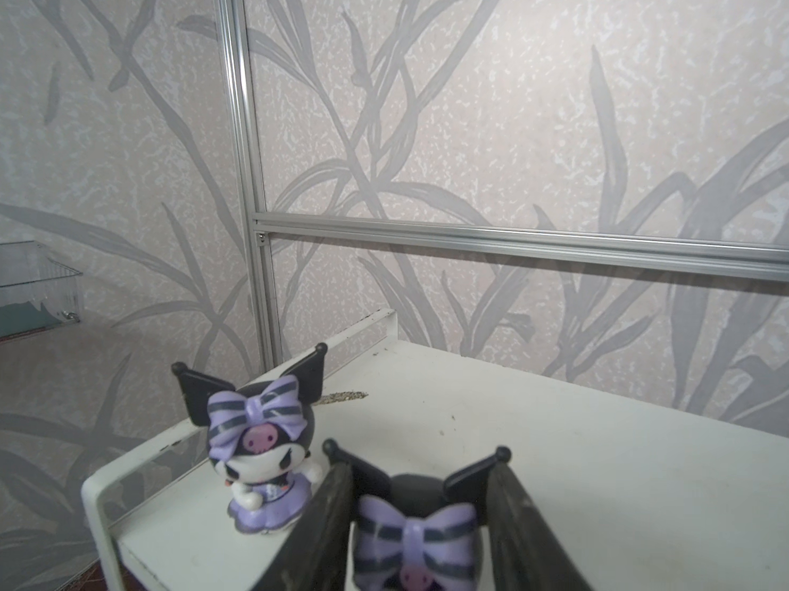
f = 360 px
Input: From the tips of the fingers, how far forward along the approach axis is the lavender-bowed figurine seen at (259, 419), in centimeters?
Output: 2.9 cm.
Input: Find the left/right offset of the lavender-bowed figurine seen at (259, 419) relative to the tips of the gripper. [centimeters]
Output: 5.2 cm to the left.
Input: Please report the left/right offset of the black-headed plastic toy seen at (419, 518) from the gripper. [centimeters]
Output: 0.2 cm to the right.
